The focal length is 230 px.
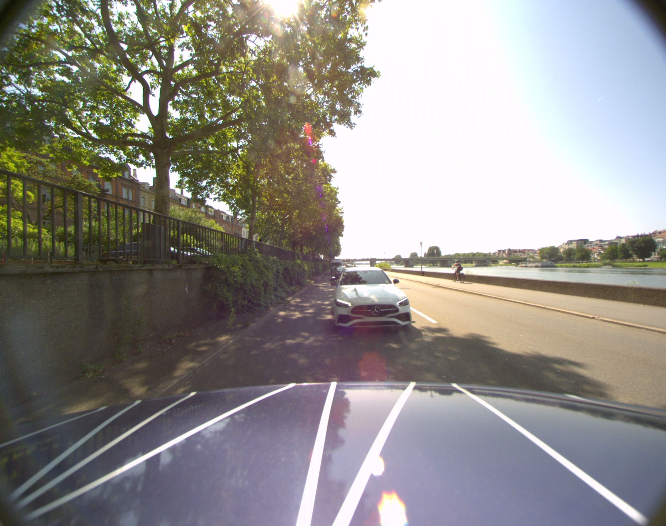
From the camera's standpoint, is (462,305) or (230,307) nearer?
(230,307)

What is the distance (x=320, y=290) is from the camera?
15.4 m

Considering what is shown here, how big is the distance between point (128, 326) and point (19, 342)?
1.26m

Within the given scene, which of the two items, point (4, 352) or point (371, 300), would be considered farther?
point (371, 300)

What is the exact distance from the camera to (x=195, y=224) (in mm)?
41909

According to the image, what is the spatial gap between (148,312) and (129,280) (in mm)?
696

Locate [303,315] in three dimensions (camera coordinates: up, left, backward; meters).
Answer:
(-1.69, 1.05, -7.95)

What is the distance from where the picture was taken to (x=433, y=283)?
18.0 meters

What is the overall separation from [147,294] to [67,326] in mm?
1259

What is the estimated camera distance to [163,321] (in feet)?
14.6

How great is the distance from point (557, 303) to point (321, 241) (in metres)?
27.7

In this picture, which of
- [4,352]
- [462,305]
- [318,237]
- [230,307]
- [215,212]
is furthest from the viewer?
[215,212]

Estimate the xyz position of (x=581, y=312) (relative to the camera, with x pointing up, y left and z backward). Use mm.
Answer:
(-1471, -7701, -7289)

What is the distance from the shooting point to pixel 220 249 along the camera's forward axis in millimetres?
7099

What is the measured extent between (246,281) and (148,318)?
10.2 ft

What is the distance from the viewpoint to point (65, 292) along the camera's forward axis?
9.47 ft

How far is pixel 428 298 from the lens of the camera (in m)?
11.2

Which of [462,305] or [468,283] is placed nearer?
[462,305]

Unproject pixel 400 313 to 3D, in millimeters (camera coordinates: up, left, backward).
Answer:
(-1128, -1574, -5553)

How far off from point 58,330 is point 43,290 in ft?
1.69

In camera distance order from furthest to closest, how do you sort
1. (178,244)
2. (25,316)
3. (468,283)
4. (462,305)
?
(468,283) > (462,305) > (178,244) > (25,316)

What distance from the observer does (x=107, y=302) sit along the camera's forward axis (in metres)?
3.41

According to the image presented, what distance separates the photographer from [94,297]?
3253 mm
